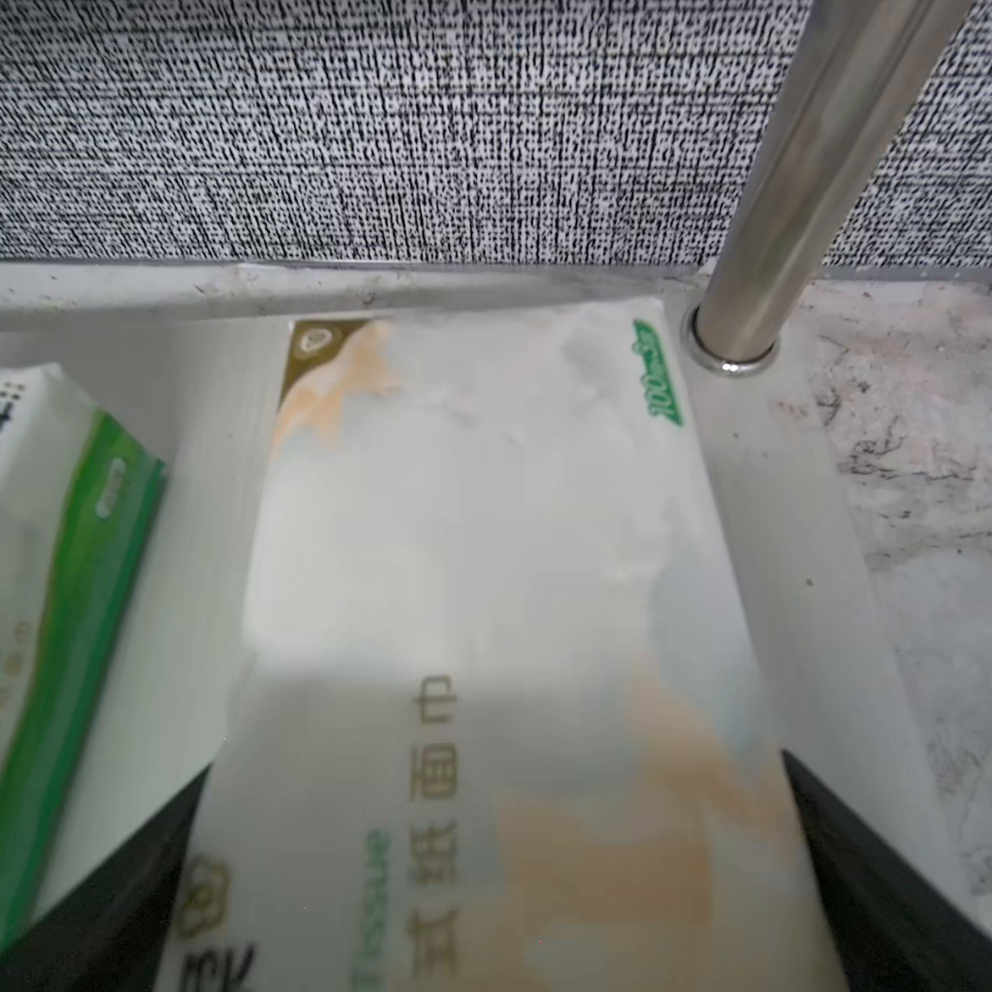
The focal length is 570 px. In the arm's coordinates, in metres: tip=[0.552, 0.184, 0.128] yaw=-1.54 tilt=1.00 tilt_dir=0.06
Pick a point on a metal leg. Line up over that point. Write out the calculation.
Metal leg: pixel (811, 152)
Spot straight below the gripper: (519, 812)
Error right in the picture: about 0.065 m
Error up in the picture: about 0.112 m
Picture right, in the arm's axes = (cos(yaw), sin(yaw)) = (cos(-1.54), sin(-1.54)) = (0.031, -1.000)
Picture up, in the arm's axes = (-sin(yaw), cos(yaw)) = (1.000, 0.031)
Move = error right * picture right + error up * picture up = 0.065 * (0.031, -1.000) + 0.112 * (1.000, 0.031) = (0.114, -0.062) m
Goal = tip + move = (0.552, 0.184) + (0.114, -0.062) = (0.666, 0.122) m
Distance to move = sqrt(0.114^2 + (-0.062)^2) = 0.130 m
Lined up to begin with (within 0.02 m)? 0.130 >= 0.02, so no
